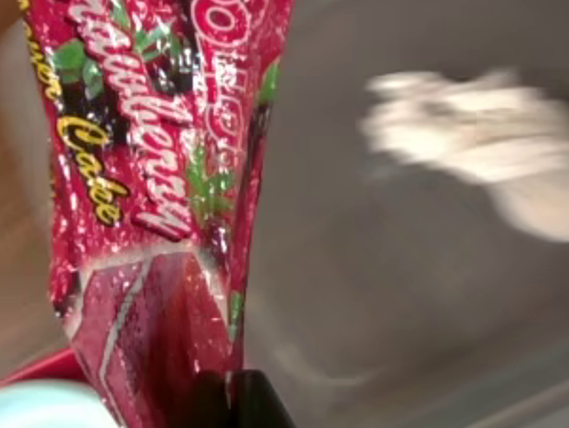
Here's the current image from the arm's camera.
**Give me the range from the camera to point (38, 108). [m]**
~0.317m.

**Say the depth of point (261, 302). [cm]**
~28.1cm.

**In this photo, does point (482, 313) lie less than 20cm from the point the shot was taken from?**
No.

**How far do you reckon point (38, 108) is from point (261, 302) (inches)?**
~6.3in.

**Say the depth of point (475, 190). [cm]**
~26.6cm.

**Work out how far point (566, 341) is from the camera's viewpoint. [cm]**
~25.6cm.

